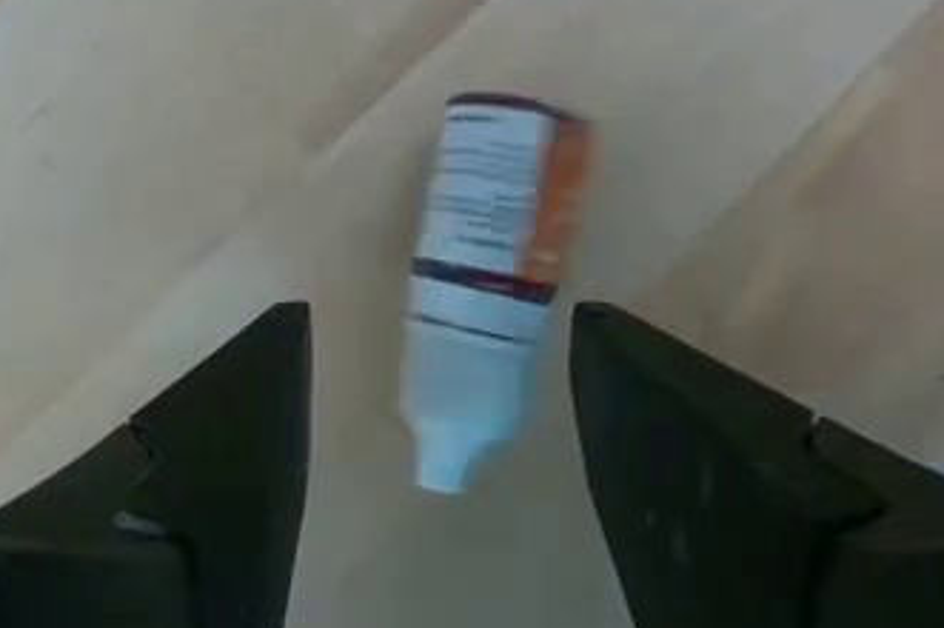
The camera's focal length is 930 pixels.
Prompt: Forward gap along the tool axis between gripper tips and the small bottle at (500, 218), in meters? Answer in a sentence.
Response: The fingertips would draw level with the small bottle at (500, 218) after a forward move of 0.007m.

